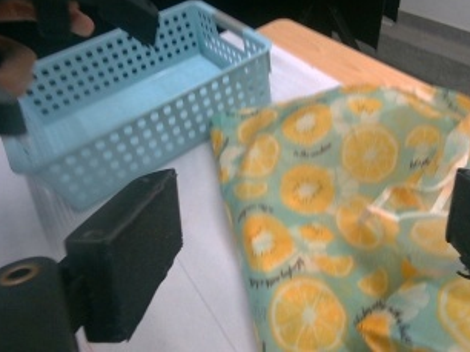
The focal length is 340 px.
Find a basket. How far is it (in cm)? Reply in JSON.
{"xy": [120, 102], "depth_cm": 48.7}
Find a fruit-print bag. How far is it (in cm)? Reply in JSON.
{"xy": [341, 159], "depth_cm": 30.0}
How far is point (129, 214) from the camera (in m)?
0.069
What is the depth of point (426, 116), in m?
0.288
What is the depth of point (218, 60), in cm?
51.6
